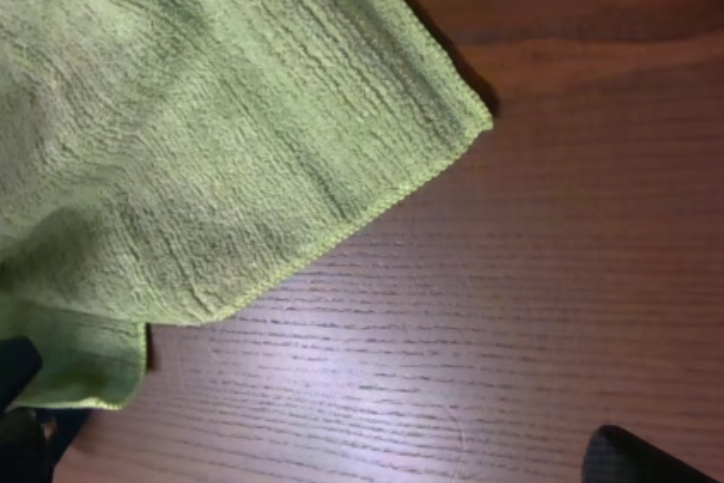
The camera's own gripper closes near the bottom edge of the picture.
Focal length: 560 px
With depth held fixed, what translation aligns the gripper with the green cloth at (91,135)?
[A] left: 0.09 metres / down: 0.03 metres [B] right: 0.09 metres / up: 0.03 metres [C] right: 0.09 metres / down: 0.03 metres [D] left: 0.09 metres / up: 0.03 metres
[D] left: 0.09 metres / up: 0.03 metres
